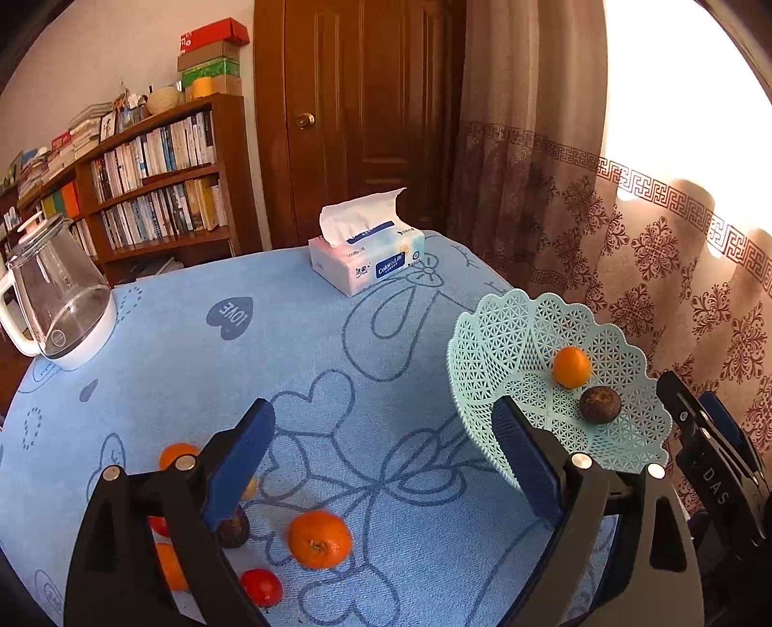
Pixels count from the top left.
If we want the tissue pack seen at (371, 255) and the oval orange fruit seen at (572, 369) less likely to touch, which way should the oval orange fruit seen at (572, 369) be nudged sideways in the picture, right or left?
right

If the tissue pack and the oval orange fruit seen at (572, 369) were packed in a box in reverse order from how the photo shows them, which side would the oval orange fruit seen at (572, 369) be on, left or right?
left

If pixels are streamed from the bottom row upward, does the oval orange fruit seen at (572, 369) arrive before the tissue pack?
yes

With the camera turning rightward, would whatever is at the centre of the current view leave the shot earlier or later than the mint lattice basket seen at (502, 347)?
earlier

